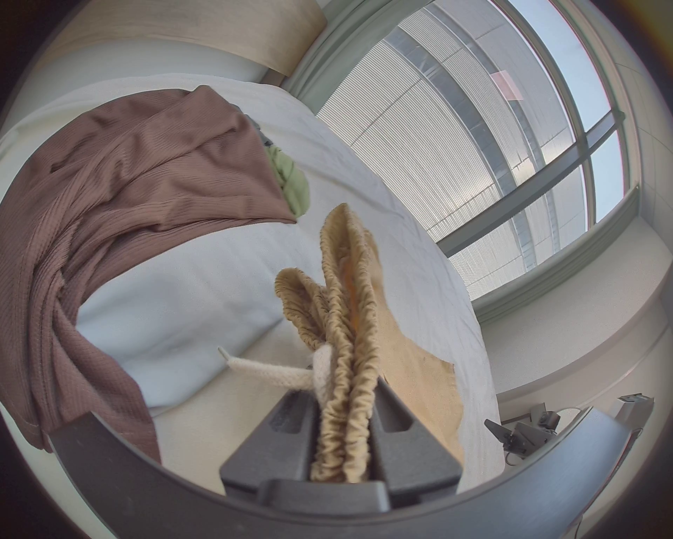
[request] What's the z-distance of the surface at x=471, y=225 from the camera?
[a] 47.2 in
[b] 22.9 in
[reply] a
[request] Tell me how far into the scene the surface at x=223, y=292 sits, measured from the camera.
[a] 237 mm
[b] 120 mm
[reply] b
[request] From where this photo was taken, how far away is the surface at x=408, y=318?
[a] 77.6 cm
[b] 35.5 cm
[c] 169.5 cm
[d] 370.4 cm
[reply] b
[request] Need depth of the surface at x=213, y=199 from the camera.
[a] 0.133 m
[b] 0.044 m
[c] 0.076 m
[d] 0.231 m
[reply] a
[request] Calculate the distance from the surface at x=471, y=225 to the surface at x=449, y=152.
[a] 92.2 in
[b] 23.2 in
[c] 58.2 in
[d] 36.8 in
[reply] b
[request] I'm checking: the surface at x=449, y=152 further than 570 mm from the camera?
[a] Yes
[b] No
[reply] a
